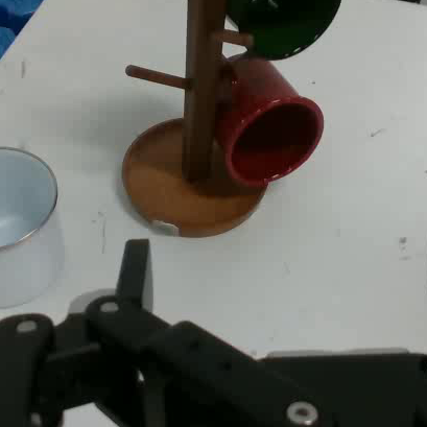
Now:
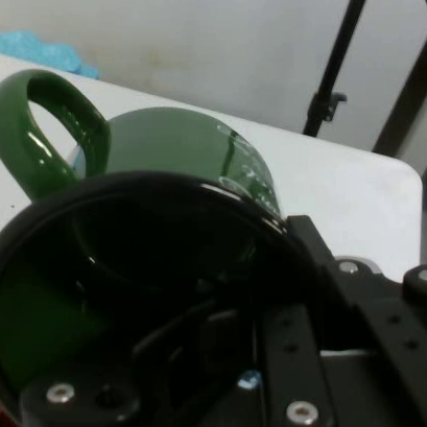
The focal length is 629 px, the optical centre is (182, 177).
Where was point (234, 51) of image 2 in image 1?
out of view
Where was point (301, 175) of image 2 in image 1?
[406, 30]
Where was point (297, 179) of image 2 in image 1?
[403, 32]
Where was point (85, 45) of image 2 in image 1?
out of view
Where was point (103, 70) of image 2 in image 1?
out of view
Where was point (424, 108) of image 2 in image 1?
out of view
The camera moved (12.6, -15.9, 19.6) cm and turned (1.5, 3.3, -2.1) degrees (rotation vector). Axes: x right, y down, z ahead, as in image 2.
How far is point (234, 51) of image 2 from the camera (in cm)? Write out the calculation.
Match in image 1: out of view, so can't triangulate
Depth by eye: about 113.8 cm
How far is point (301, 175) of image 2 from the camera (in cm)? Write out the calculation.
Match in image 1: (406, 30)
Lens distortion: small
With the camera's turn undone = (406, 30) rotated by (-1.5, -3.3, 2.1) degrees = (370, 57)
Disparity in y = 57 - 175 = -118 px
Pixels from centre = 57 - 177 = -120 px
Depth = (focal length * move down - pixels from centre * move ahead) / disparity = (629 * (-15.9) - (-120) * 19.6) / (-118) = (-10001.1 - (-2352)) / (-118) = -7649.1 / (-118) = 64.8 cm
